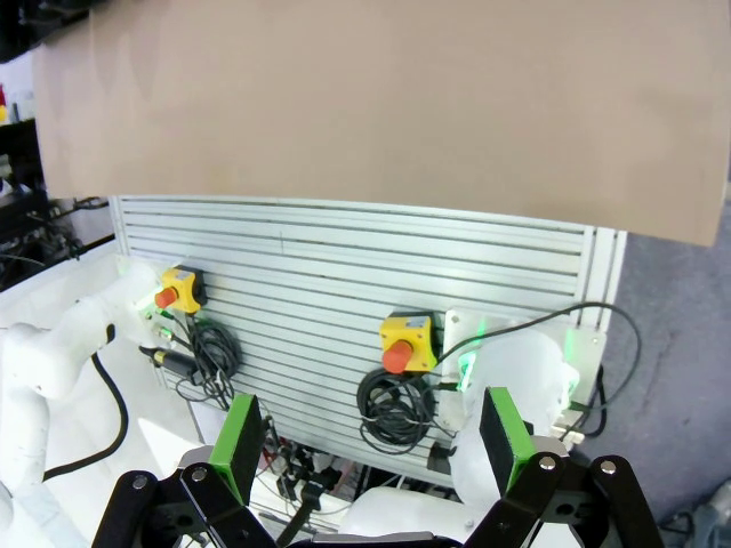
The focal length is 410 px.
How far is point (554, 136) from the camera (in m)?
0.34
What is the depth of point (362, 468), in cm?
87.8
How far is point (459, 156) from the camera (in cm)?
38.9
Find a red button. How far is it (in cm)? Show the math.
Location: (396, 356)
Endpoints: (388, 371), (405, 341)
Size in the image = sqrt((405 - 388)^2 + (371 - 341)^2) = 34 px
Physical size ≈ 5.0 cm
Distance = focal length * physical size / size in the image = 410 * 5.0 / 34 = 60.3 cm
